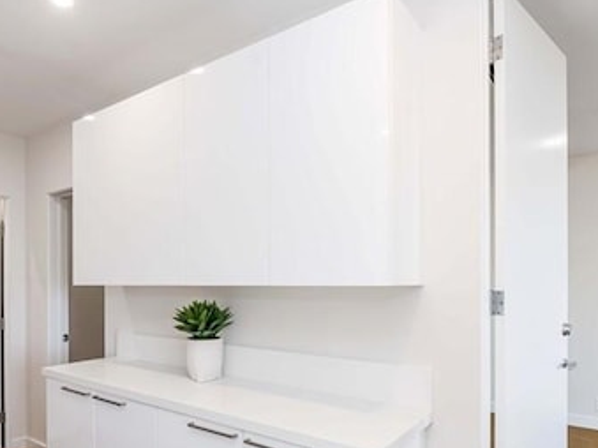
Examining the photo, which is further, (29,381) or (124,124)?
(29,381)

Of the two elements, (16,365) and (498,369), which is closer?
(498,369)

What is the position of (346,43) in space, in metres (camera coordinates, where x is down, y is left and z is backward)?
(-0.60, -0.15, -1.64)

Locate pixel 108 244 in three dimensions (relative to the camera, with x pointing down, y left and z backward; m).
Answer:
(0.12, 1.03, -2.38)

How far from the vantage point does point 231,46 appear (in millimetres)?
2467

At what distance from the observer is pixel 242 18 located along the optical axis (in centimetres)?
222

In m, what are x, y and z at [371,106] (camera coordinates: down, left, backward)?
(-0.37, -0.23, -1.57)

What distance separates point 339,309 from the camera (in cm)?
196

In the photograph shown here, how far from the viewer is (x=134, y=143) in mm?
2304

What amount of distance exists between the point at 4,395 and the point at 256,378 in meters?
2.63

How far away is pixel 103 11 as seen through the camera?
2.15 meters

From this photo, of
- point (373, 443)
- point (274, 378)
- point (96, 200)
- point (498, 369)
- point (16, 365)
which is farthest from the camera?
point (16, 365)

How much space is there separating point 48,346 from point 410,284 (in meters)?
3.05

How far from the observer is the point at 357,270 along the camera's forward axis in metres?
1.53

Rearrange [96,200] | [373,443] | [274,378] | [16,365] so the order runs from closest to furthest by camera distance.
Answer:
[373,443]
[274,378]
[96,200]
[16,365]

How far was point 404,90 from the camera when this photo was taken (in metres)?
1.69

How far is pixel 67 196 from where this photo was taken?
3.59m

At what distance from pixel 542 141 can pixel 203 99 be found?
144 centimetres

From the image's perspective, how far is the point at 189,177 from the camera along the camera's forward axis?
2.04 m

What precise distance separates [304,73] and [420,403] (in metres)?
1.30

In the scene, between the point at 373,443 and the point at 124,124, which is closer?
the point at 373,443

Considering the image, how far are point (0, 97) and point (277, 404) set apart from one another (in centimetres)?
278

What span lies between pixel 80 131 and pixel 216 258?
1330 millimetres
